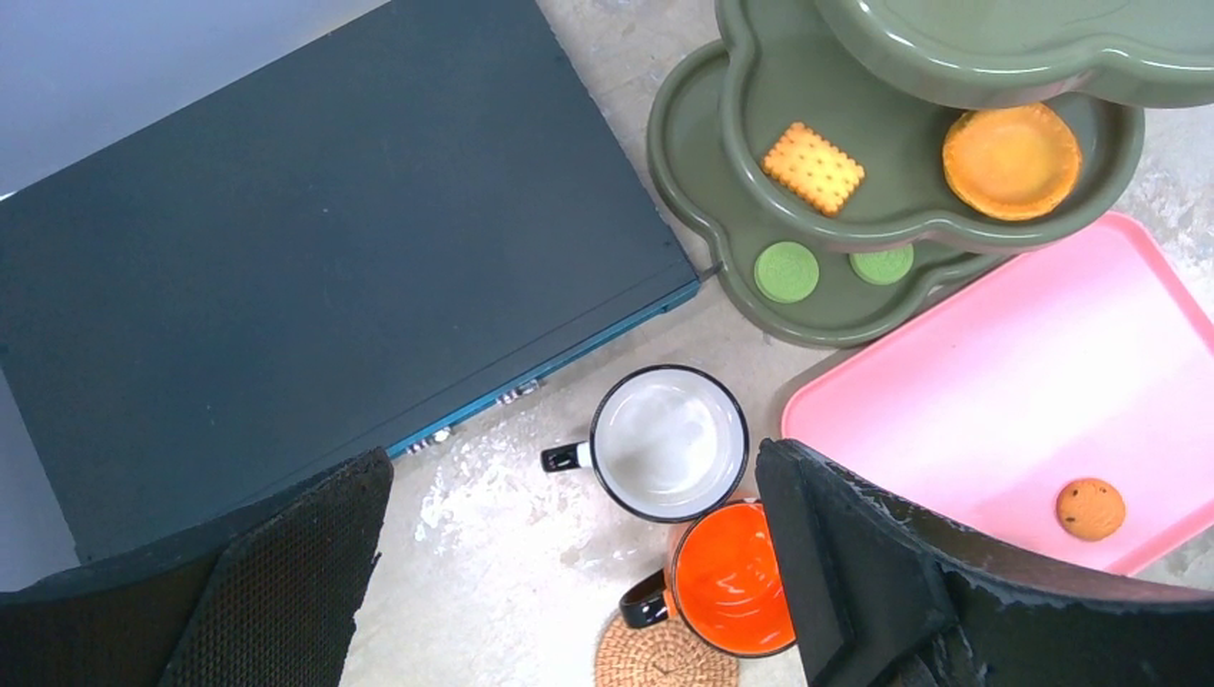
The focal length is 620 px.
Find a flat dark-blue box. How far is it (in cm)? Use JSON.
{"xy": [315, 258], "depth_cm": 41.5}
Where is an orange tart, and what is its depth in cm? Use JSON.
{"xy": [1011, 159], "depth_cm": 29.7}
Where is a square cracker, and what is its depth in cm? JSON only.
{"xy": [812, 168], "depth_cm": 31.4}
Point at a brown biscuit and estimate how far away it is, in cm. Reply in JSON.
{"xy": [1093, 507], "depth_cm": 42.0}
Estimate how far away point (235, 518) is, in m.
0.10
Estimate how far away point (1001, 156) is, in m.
0.30
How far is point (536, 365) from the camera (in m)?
0.41
